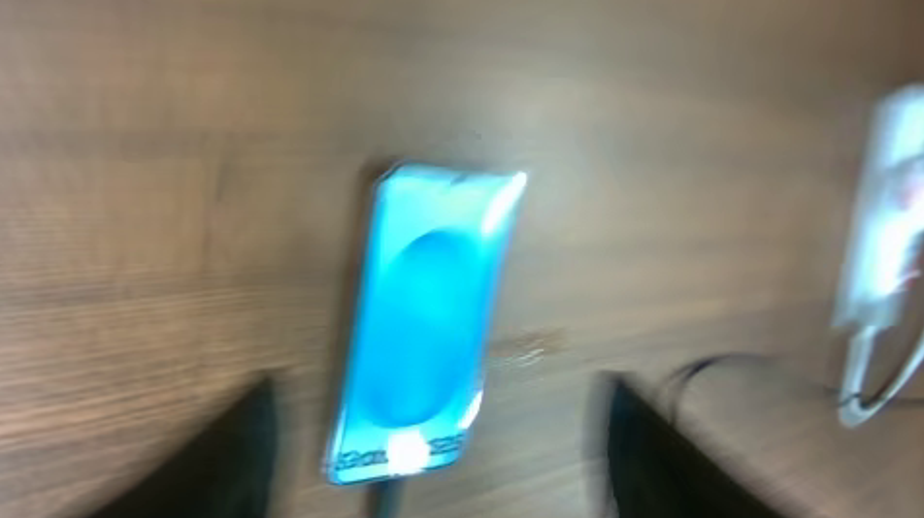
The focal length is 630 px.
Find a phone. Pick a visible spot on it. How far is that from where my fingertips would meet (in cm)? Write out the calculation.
Where the fingertips would meet: pixel (445, 402), depth ≈ 9.5 cm
Phone: pixel (443, 208), depth ≈ 27.2 cm
Ahead = object depth − fingertip depth = 27.2 − 9.5 = 17.7 cm
Right of the fingertips ≈ -0.3 cm
Down from the fingertips ≈ -2.1 cm
Total distance = √(ahead² + right² + down²) = √(17.7² + (-0.3)² + (-2.1)²) = 17.8 cm
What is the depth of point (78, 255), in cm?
20.5
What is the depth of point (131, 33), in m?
0.201
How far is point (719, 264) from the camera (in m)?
0.413
